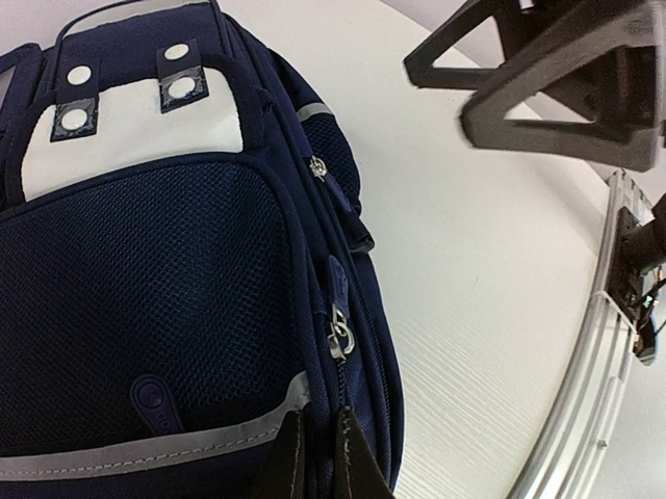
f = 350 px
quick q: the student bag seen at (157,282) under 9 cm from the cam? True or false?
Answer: False
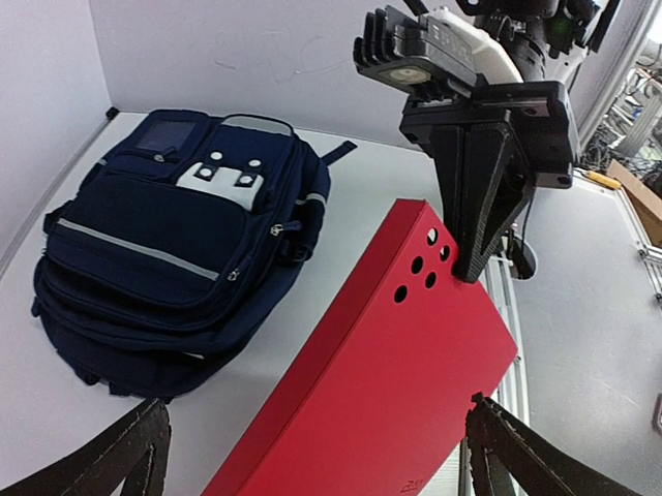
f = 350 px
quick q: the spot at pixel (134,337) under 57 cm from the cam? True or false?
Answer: True
